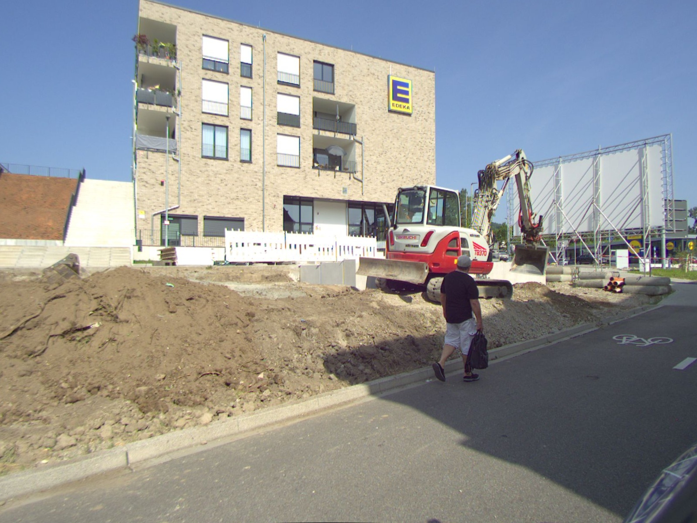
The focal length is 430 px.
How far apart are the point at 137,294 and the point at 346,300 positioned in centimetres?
379

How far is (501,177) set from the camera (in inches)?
457

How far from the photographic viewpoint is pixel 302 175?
33601 mm

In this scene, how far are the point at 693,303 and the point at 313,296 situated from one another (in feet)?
42.8

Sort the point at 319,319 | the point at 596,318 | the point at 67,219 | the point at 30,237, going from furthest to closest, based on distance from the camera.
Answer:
the point at 67,219 > the point at 30,237 > the point at 596,318 > the point at 319,319

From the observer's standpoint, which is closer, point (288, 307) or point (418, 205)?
point (288, 307)

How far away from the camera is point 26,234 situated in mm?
25716

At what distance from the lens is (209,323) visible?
589cm

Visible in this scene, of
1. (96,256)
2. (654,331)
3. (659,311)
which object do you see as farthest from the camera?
(96,256)

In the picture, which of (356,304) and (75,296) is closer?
(75,296)

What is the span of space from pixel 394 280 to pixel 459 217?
2.20m

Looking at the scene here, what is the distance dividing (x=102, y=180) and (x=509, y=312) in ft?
127

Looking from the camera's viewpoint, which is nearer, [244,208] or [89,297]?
[89,297]

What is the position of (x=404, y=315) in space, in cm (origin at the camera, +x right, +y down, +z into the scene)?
(96, 92, 766)

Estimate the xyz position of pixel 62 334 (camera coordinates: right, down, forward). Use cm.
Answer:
(-332, 82, 488)

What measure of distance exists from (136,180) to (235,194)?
662cm

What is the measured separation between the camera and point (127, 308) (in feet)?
17.8

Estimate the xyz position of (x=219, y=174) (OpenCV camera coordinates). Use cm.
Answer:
(-928, -604, 3058)

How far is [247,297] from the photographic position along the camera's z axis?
7312 millimetres

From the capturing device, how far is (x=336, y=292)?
9.32 m

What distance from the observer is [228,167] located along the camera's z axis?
30879 millimetres

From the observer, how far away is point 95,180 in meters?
37.2

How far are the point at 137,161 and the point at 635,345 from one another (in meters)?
28.7
